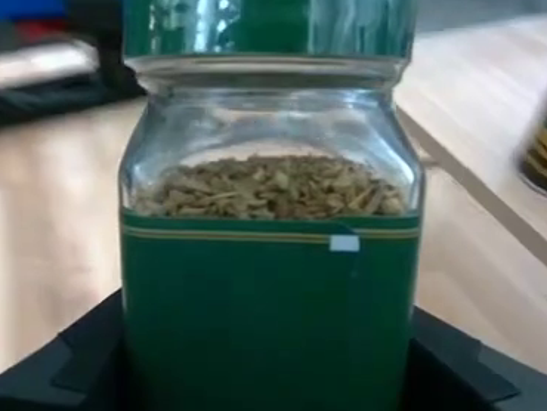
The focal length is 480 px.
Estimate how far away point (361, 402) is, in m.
0.072
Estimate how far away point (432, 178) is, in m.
0.471
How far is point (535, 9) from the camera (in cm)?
249.4
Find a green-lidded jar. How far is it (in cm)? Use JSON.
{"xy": [268, 229], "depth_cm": 6.5}
